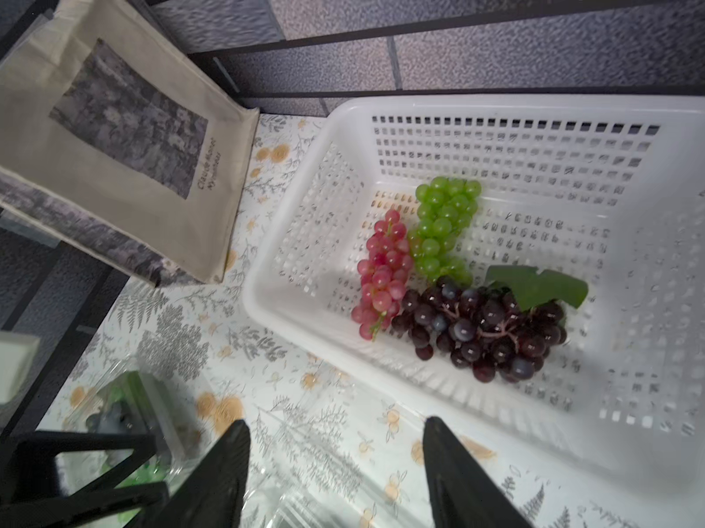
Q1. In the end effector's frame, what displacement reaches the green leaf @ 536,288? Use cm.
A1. right: 15.9, down: 3.2 and forward: 14.1

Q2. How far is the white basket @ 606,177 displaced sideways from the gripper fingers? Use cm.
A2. right: 25.7

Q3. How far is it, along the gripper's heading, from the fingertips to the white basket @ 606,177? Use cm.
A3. 22.5

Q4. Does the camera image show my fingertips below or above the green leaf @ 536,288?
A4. below

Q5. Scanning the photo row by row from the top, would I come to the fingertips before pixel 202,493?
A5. yes

